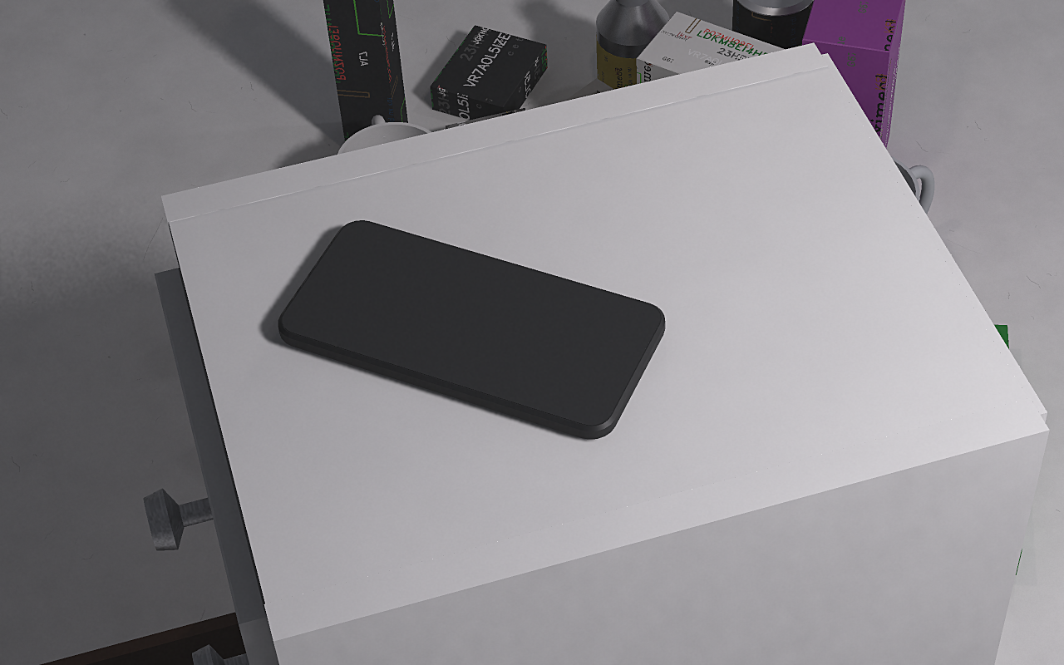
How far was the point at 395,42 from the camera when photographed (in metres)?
1.638

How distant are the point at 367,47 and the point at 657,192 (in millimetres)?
737

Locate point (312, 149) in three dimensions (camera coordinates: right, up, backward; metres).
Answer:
(-0.184, 0.154, -1.703)

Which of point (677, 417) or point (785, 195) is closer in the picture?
point (677, 417)

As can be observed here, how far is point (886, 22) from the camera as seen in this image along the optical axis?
151.9 cm

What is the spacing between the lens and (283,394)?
2.769ft

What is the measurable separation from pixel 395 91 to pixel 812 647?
873 mm

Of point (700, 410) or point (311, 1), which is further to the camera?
point (311, 1)

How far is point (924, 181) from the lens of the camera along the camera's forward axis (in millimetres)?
1541

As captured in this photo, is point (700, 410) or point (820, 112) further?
point (820, 112)

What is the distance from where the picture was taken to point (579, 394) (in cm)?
82.6

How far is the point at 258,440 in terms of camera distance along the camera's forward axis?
828 mm

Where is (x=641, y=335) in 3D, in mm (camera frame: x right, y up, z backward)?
(46, -1, -846)

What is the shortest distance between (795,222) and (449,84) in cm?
84.7

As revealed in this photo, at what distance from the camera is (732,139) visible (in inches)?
36.77

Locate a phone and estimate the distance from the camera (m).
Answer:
[475,327], 0.853 m

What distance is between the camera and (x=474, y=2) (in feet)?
5.972

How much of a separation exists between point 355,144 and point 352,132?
91 mm
